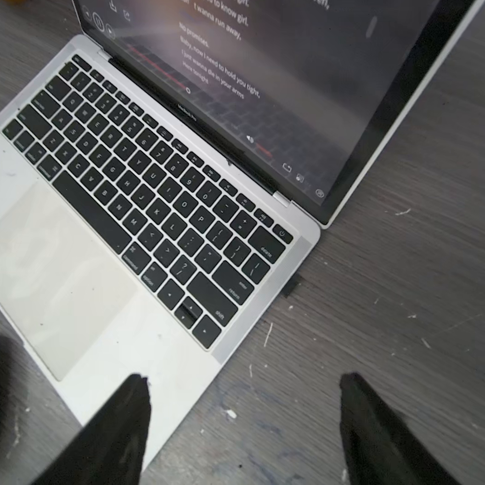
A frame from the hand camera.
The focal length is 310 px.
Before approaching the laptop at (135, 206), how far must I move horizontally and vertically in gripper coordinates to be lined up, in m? 0.099 m left and 0.025 m down
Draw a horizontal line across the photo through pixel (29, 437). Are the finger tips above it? yes
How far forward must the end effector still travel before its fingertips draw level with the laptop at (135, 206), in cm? approximately 17.3 cm
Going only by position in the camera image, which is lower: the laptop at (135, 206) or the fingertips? the fingertips
